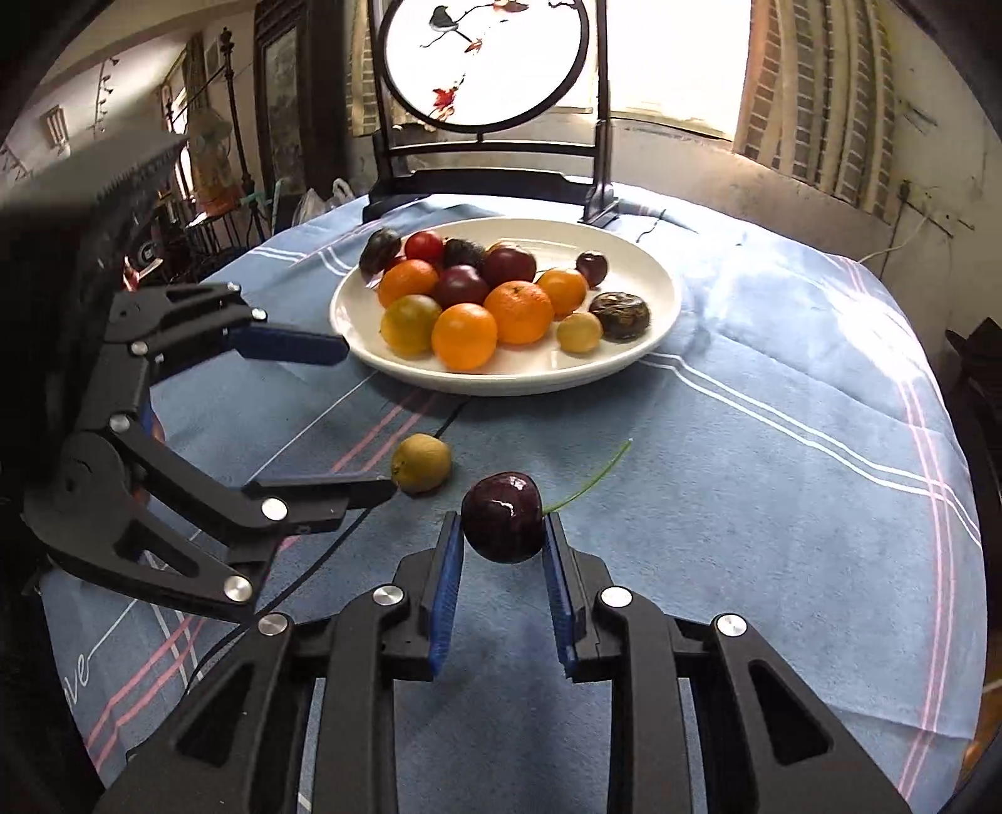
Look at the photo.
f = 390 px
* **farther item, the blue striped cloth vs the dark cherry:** the blue striped cloth
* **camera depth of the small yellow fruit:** 0.167 m
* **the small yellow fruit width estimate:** 0.028 m
